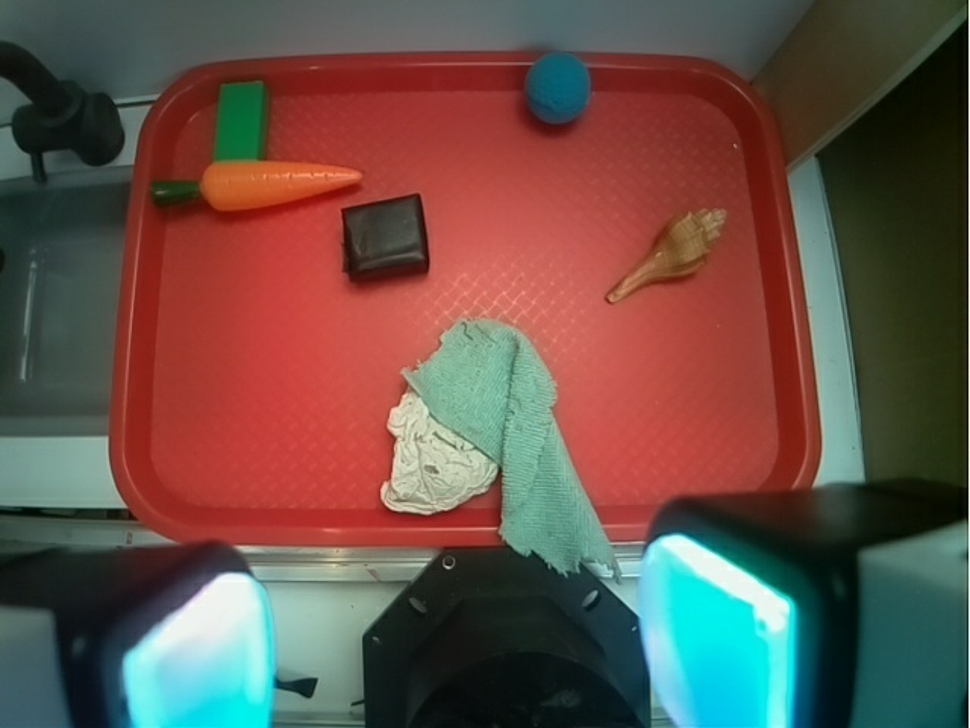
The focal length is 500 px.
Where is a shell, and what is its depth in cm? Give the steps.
Location: (670, 254)
Edges: (653, 244), (688, 275)
Size in the image = sqrt((688 - 653)**2 + (275 - 244)**2) = 47 px
Actual size ~ 2.9 cm
Depth = focal length * actual size / size in the image = 500 * 2.9 / 47 = 30.9 cm
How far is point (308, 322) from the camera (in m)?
0.308
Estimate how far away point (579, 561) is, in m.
0.260
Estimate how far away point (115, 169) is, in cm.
32.2
